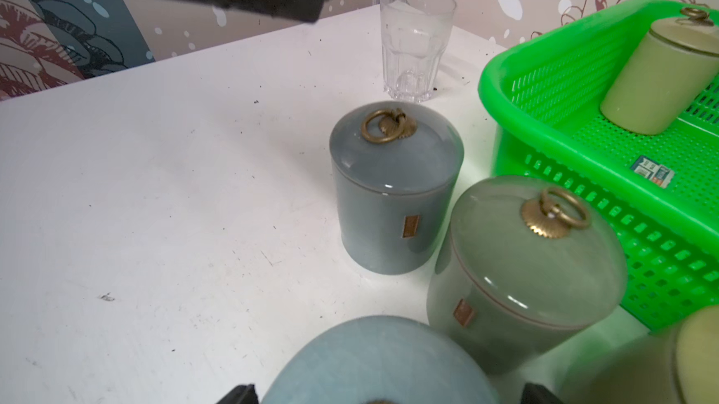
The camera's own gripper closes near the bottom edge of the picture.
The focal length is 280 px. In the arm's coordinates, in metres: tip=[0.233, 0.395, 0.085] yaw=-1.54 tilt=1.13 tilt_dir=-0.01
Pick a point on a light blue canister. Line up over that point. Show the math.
Light blue canister: pixel (366, 364)
Where the gripper would land: (388, 398)
Offset right in the picture: about -0.008 m
Offset up in the picture: about 0.006 m
Picture right, in the arm's axes = (cos(yaw), sin(yaw)) = (cos(-1.54), sin(-1.54)) = (0.031, -1.000)
Picture up, in the arm's axes = (-sin(yaw), cos(yaw)) = (1.000, 0.031)
Move = offset right * picture right + offset up * picture up = -0.008 * (0.031, -1.000) + 0.006 * (1.000, 0.031) = (0.006, 0.008) m
Goal = tip + move = (0.233, 0.395) + (0.006, 0.008) = (0.239, 0.403) m
Distance to move = sqrt(0.006^2 + 0.008^2) = 0.010 m
Already lined up (within 0.02 m)? 0.010 < 0.02, so yes
